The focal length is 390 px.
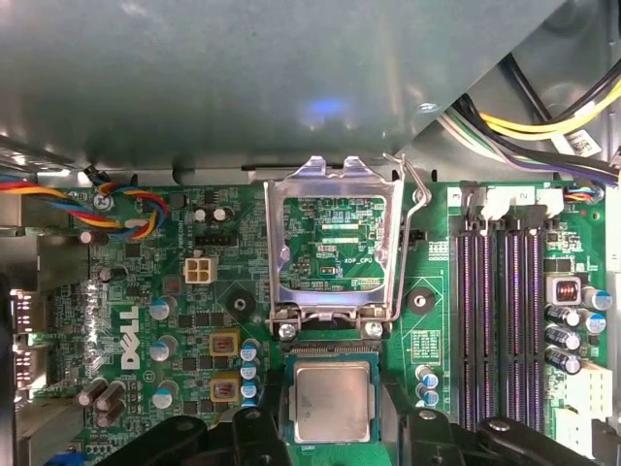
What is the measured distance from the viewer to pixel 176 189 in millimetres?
159

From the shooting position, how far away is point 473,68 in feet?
0.225

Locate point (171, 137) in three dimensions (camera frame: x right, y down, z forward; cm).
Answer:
(-4.2, -3.0, 11.4)

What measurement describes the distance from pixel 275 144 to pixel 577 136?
0.140 m

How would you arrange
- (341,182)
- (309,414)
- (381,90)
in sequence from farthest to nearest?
(309,414), (341,182), (381,90)

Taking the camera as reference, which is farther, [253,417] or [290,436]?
[290,436]

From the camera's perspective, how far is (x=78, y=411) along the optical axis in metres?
0.153

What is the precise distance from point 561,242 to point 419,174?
0.066m

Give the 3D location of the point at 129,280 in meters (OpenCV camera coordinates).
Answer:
(-0.075, 0.017, 0.158)

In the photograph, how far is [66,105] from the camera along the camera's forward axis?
85 millimetres

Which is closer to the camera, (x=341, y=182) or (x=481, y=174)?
(x=341, y=182)

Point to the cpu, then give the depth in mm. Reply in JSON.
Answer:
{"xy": [332, 400], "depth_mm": 151}

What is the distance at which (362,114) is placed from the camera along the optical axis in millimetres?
95

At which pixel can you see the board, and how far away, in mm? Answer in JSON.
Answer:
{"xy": [147, 321], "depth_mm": 158}

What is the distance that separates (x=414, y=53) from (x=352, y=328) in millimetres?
117

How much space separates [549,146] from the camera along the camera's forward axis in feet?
0.559

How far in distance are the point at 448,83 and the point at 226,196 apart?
10.5 cm

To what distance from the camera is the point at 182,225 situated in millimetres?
158

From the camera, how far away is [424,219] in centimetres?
16.1
